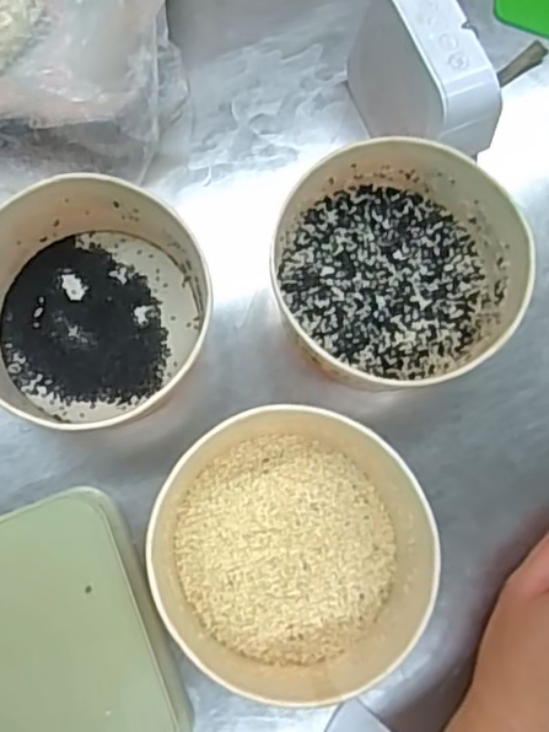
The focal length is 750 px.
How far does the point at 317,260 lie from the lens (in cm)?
42.6

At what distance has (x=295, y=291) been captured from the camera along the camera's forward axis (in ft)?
1.38

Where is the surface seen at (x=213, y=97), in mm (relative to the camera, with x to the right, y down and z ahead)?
(-40, -173, 468)

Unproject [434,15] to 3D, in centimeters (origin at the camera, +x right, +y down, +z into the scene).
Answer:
(8.2, -18.3, 38.4)

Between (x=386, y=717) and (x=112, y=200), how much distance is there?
0.31 meters

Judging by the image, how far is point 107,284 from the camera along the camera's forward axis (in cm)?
43.3

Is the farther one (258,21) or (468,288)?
(258,21)

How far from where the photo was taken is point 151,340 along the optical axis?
0.43 meters

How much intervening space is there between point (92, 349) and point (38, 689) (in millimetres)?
176

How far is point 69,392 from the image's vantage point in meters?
0.42

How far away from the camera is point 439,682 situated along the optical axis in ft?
1.35

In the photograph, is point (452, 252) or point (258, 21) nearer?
point (452, 252)

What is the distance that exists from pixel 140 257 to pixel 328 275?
0.11 metres

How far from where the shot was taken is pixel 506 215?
40.7 centimetres

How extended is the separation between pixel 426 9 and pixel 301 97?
10.8 cm

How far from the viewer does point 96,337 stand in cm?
42.5

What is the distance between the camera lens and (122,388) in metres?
0.42

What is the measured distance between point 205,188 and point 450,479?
8.79 inches

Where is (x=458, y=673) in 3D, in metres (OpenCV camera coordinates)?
(0.094, 0.159, 0.412)

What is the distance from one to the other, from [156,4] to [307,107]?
0.380 feet
